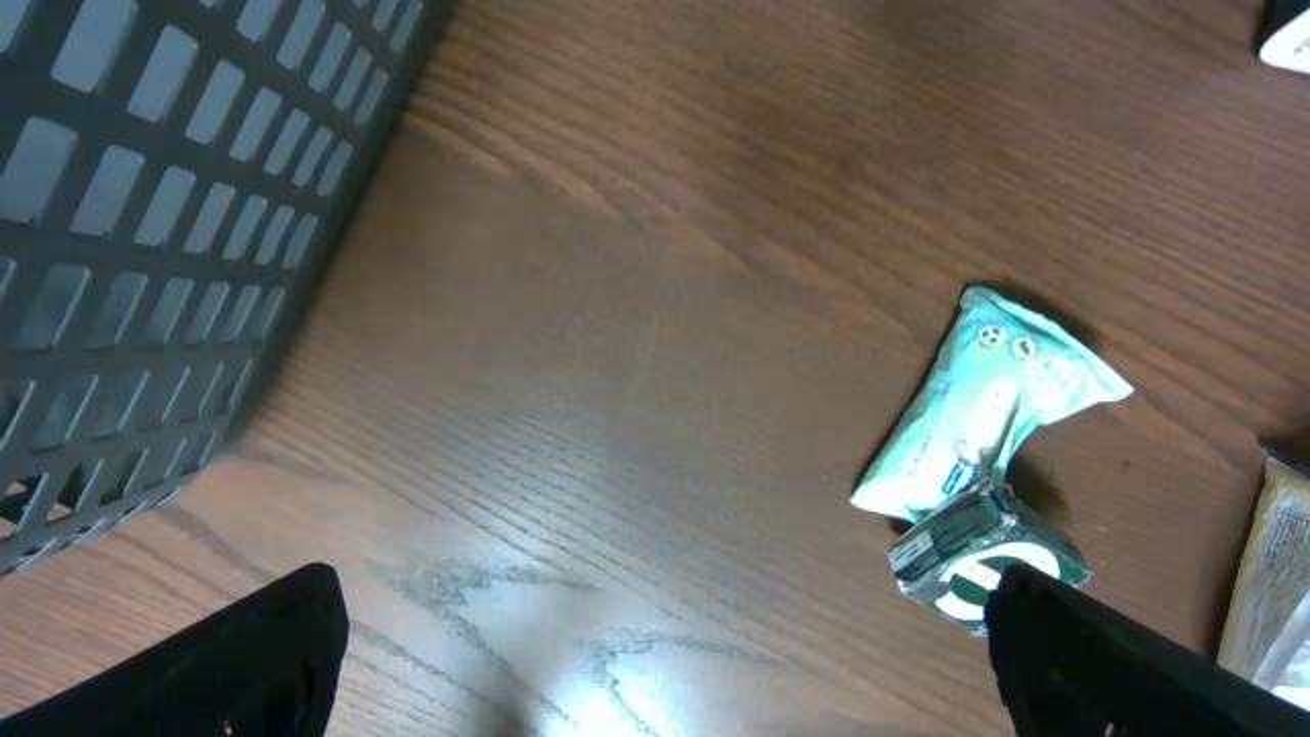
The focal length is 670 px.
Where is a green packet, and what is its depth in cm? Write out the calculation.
Location: (985, 533)
Edges: (912, 597), (1049, 524)
Apparent size = sqrt((1049 - 912)**2 + (597 - 524)**2) = 155 px
True size ~ 6.9 cm
Depth = focal length * true size / apparent size = 670 * 6.9 / 155 = 29.8 cm
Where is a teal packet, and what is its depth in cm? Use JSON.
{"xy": [1016, 377], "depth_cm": 31.0}
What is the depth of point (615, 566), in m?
0.344
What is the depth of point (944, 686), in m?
0.344
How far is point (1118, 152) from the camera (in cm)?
33.5
